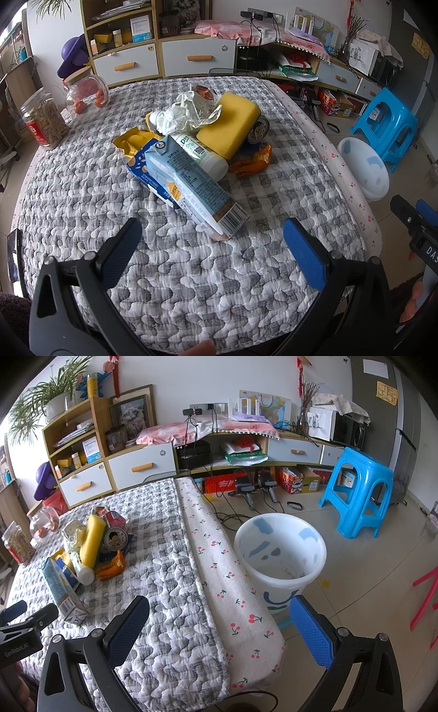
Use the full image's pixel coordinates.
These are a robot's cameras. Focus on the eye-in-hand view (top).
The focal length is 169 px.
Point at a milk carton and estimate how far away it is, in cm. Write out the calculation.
Pixel: (186, 180)
Endpoints: (150, 146), (236, 233)
Size in pixels = sqrt((236 - 150)^2 + (233 - 146)^2) = 122 px
Actual size ≈ 11.6 cm
Depth = focal length * actual size / size in pixels = 169 * 11.6 / 122 = 16.1 cm
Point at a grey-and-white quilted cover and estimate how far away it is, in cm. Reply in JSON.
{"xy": [192, 273], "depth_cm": 16.0}
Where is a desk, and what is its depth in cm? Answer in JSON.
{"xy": [192, 288], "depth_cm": 15.0}
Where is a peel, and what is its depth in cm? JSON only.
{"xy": [255, 162], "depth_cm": 23.9}
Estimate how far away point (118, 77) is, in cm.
69.7
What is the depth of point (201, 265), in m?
0.17
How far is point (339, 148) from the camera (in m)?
0.31
